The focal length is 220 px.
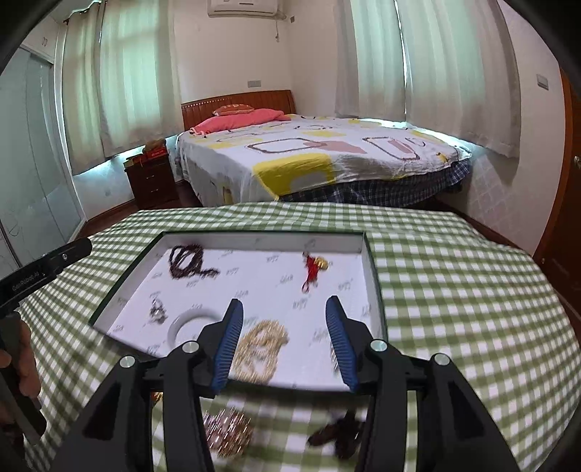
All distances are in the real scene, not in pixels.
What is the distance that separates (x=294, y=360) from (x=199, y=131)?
2137 millimetres

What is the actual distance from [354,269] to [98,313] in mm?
348

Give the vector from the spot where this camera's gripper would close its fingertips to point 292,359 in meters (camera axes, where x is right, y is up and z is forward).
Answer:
(0.008, -0.068, 0.063)

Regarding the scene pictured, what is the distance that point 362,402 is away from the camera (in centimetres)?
14.9

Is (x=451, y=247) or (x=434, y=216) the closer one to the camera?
(x=451, y=247)

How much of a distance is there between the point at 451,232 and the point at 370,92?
1643 millimetres

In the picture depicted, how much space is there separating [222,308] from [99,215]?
2.647m

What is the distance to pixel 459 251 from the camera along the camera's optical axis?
0.288 m

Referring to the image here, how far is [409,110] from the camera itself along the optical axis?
122.9cm

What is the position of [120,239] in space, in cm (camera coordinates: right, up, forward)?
(-38.0, 2.3, 42.1)

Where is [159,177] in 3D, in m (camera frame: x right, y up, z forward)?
(-1.188, 0.699, 1.837)

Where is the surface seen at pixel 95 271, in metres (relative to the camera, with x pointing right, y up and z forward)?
(-0.380, -0.044, 0.331)

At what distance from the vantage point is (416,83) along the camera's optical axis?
1.019 meters

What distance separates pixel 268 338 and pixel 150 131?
8.054ft

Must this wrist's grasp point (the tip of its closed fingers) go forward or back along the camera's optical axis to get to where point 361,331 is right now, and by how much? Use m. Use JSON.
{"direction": "back", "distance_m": 0.042}

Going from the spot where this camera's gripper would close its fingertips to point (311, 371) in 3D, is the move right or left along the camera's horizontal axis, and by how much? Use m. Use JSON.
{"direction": "right", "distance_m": 0.025}

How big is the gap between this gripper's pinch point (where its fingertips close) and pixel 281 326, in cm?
9.0

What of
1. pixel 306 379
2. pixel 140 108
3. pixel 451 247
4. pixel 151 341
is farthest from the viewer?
pixel 140 108

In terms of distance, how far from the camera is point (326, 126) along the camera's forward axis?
1.202 metres

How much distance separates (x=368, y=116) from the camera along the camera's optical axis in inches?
60.02

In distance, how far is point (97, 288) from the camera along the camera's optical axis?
0.290m

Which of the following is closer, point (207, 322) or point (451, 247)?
point (207, 322)

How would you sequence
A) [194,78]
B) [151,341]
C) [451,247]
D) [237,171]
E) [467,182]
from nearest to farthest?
[151,341] → [451,247] → [237,171] → [467,182] → [194,78]

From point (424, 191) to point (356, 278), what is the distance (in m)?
0.896

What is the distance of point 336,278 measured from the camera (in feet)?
0.899

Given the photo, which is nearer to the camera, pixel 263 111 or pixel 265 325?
pixel 265 325

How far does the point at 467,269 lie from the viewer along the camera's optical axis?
0.256 meters
